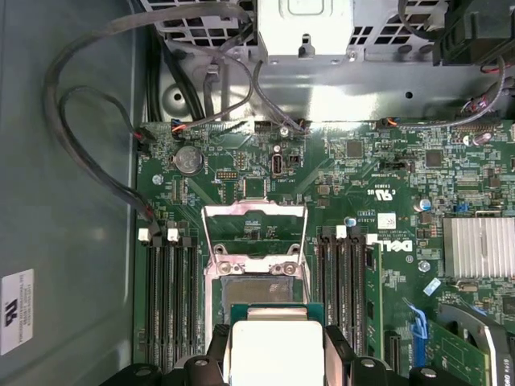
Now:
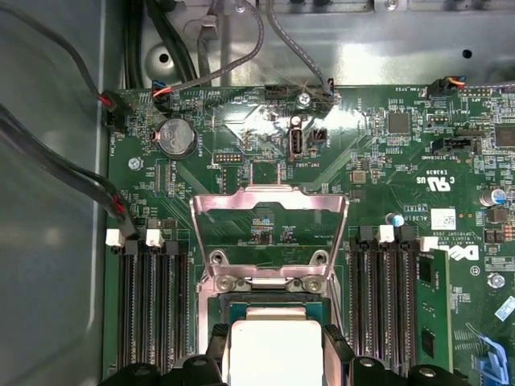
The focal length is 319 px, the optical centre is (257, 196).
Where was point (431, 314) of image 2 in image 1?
[372, 289]
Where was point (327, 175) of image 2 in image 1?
[300, 188]
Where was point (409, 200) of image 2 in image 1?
[362, 207]
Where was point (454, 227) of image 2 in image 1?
[394, 227]
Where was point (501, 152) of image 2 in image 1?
[430, 171]
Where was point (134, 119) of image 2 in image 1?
[156, 145]
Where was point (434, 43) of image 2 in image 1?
[384, 86]
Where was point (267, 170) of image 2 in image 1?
[256, 184]
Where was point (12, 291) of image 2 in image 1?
[84, 269]
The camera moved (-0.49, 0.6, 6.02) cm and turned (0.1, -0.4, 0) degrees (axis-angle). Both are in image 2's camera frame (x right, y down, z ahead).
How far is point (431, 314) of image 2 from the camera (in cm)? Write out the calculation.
Match in image 1: (372, 289)
Lens distortion: small
Corrected for the turn = (372, 289) rotated by (-0.1, 0.4, 0) degrees = (375, 290)
Parallax in x = 375 - 431 = -56 px
Pixels from centre = 375 - 257 = 118 px
Depth = (focal length * move right - pixels from centre * move ahead) / parallax = (319 * (-0.49) - 118 * 6.02) / (-56) = (-156.31 - 710.36) / (-56) = -866.67 / (-56) = 15.5 cm
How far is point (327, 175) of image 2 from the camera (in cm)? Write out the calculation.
Match in image 1: (300, 188)
Lens distortion: small
Corrected for the turn = (300, 188) rotated by (-0.1, 0.4, 0) degrees = (302, 189)
Parallax in x = 302 - 327 = -25 px
Pixels from centre = 302 - 257 = 45 px
Depth = (focal length * move right - pixels from centre * move ahead) / parallax = (319 * (-0.49) - 45 * 6.02) / (-25) = (-156.31 - 270.9) / (-25) = -427.21 / (-25) = 17.1 cm
